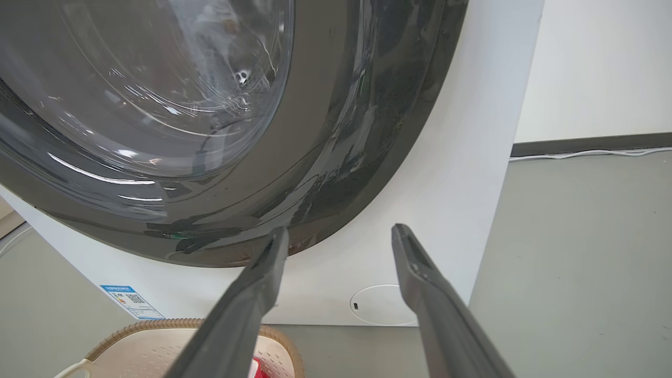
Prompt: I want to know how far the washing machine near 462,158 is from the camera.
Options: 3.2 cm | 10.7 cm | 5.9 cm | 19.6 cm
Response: 19.6 cm

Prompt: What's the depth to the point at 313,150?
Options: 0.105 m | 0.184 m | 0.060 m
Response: 0.184 m

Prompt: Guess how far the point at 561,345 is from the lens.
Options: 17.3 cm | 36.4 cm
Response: 36.4 cm

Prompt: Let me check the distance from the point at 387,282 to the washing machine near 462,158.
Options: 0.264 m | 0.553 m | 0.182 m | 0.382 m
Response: 0.182 m

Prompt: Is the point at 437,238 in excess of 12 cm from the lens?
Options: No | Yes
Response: Yes

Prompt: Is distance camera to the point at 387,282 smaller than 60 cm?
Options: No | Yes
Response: Yes

